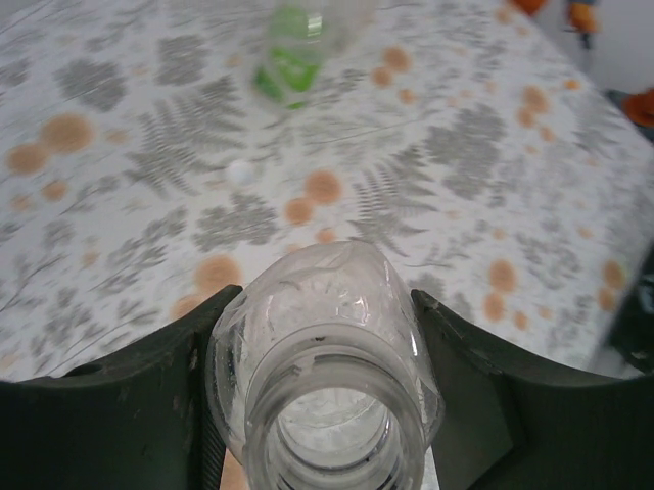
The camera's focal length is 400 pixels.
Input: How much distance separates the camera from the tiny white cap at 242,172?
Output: 41.3 cm
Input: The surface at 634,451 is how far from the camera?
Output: 4.5 cm
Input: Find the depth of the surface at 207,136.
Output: 41.2 cm
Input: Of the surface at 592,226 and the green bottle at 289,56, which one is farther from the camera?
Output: the surface at 592,226
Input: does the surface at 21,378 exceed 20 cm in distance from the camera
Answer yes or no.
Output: yes
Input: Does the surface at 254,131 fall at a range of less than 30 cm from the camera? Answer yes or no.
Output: no
